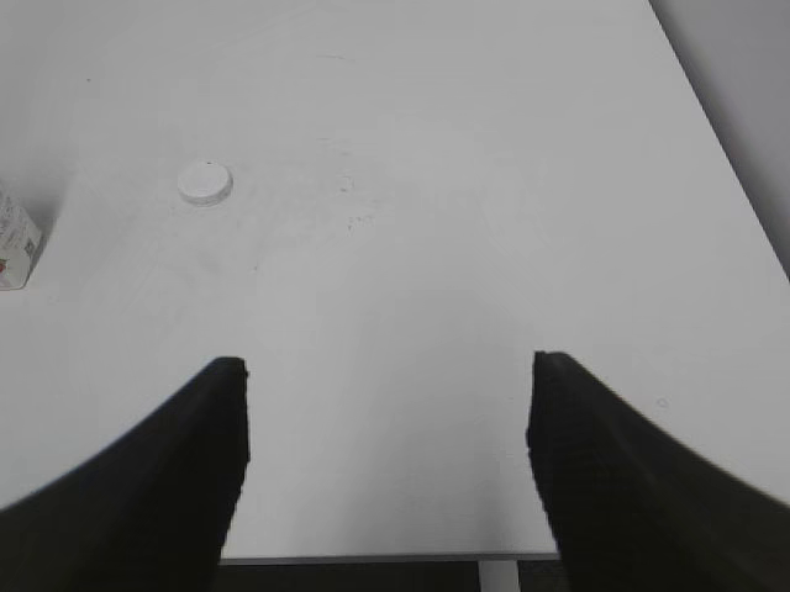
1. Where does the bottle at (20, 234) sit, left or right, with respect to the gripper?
left
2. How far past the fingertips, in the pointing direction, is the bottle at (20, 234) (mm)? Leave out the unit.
280
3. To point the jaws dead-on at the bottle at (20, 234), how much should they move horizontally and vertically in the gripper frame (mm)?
237 to the left and 68 down
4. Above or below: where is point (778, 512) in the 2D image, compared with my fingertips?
below
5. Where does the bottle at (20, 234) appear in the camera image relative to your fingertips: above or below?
above
